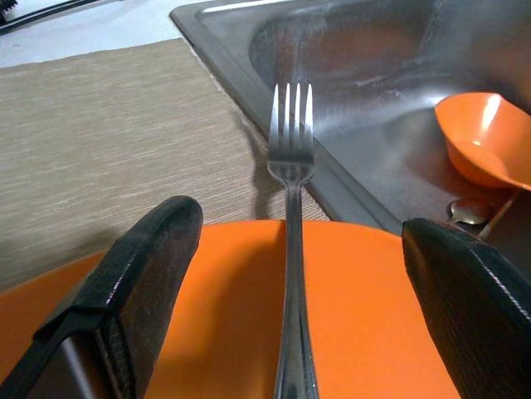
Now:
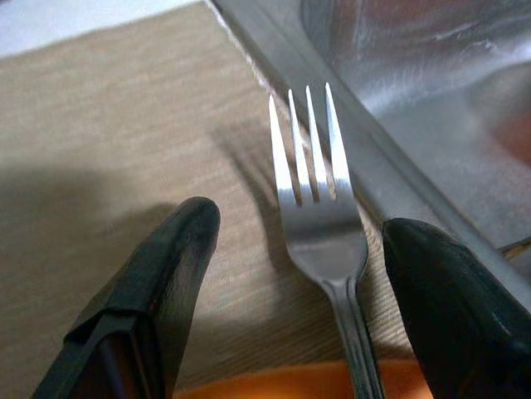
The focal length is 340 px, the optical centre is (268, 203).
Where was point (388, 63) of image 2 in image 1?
[322, 101]
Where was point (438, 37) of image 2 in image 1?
[358, 84]
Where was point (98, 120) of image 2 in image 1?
[103, 105]
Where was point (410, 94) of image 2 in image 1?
[340, 126]
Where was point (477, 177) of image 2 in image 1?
[389, 187]
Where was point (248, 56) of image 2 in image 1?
[211, 74]
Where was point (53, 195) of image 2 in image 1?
[72, 146]
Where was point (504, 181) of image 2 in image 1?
[409, 191]
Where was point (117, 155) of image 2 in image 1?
[118, 125]
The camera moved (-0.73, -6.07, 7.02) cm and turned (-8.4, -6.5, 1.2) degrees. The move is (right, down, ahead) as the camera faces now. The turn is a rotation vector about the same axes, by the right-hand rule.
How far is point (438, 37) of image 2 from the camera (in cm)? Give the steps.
Match in image 1: (358, 84)
Lens distortion: small
Without the rotation = (358, 84) rotated by (8.4, 6.5, -1.2) degrees = (405, 16)
Parallax in x = 405 - 438 = -33 px
Pixels from centre = 405 - 268 = 137 px
Depth = (focal length × move right - pixels from centre × move ahead) / parallax = (340 × (-0.73) - 137 × 7.02) / (-33) = (-248.2 - 961.74) / (-33) = -1209.94 / (-33) = 36.7 cm
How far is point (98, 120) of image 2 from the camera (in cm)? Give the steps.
Match in image 1: (103, 105)
Lens distortion: small
Without the rotation = (103, 105) rotated by (8.4, 6.5, -1.2) degrees = (139, 58)
Parallax in y = 58 - 120 = -62 px
Pixels from centre = 58 - 203 = -145 px
Depth = (focal length × move down - pixels from centre × move ahead) / parallax = (340 × (-6.07) - (-145) × 7.02) / (-62) = (-2063.8 - (-1017.9)) / (-62) = -1045.9 / (-62) = 16.9 cm
